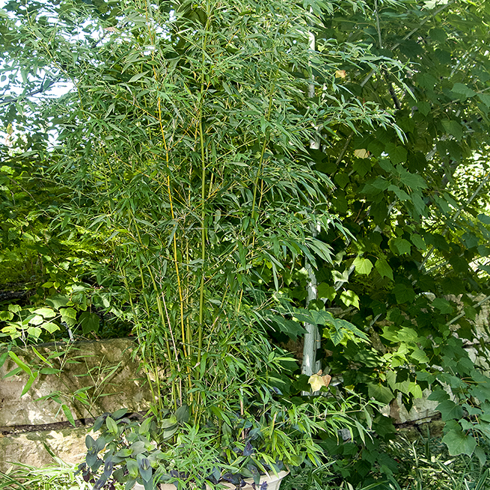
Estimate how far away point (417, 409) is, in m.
3.226
